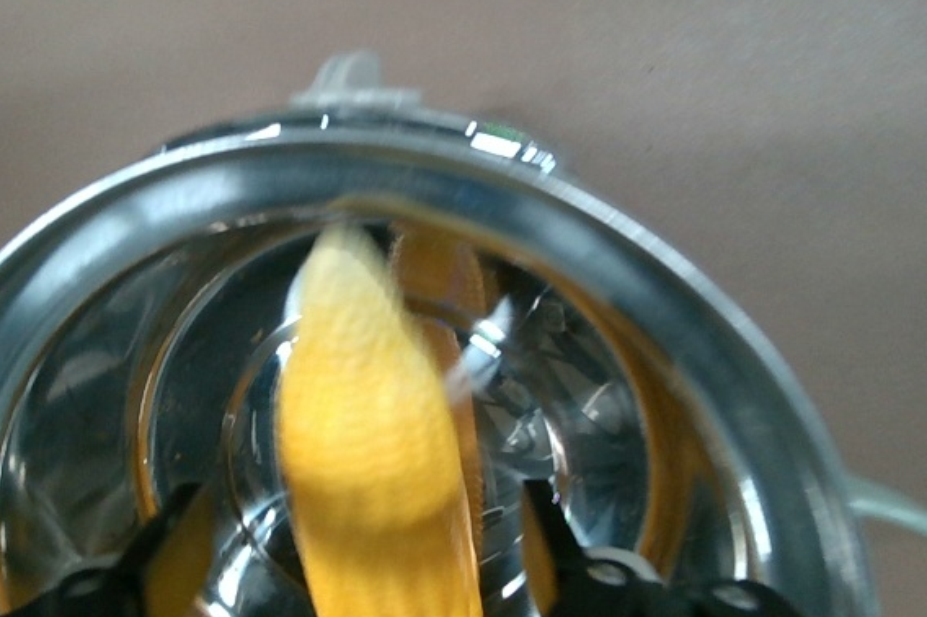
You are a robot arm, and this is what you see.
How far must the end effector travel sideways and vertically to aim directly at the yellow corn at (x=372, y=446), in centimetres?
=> 0.1 centimeters right, 1.1 centimeters up
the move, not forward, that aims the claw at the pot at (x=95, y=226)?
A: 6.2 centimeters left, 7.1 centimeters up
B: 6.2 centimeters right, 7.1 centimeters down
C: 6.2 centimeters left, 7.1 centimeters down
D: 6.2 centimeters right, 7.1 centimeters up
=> A
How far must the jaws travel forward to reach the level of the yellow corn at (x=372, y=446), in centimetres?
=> 0.7 centimeters
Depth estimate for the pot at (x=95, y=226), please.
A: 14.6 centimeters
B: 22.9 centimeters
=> A
